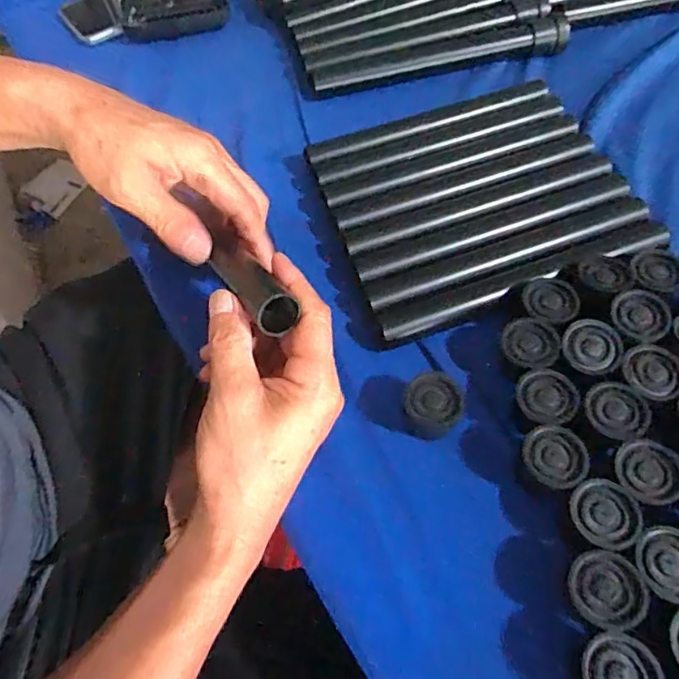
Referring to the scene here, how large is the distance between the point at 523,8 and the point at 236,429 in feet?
1.65

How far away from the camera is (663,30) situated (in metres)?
0.52

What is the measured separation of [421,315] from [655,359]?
0.14 m

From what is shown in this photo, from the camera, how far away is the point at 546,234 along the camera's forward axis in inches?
15.37

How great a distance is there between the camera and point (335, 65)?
502 millimetres

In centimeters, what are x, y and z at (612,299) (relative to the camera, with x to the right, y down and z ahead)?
(17.4, -2.5, 33.8)

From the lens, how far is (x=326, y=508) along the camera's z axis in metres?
0.35

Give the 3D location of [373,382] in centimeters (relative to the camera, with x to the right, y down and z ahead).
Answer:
(2.3, 2.9, 35.9)

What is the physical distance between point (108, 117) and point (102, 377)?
10.20 inches

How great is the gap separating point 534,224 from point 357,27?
288 mm

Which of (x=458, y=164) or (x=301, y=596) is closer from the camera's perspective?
(x=458, y=164)

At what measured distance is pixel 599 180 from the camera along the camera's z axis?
41.0cm

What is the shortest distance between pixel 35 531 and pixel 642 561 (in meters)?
0.37

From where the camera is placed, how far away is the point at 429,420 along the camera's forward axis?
1.034 ft

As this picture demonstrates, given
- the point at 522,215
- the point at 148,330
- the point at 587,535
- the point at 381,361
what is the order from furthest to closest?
the point at 148,330
the point at 522,215
the point at 381,361
the point at 587,535

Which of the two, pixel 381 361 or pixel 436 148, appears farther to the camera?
pixel 436 148

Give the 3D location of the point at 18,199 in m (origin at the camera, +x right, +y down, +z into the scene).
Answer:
(-0.829, -0.361, 1.372)

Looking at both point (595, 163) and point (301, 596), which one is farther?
point (301, 596)

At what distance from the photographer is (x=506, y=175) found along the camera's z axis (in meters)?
0.42

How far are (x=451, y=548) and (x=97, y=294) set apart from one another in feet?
1.37

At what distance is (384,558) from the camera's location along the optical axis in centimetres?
32.7

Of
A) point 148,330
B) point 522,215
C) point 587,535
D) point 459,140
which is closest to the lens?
point 587,535

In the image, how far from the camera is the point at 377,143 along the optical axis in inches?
17.49
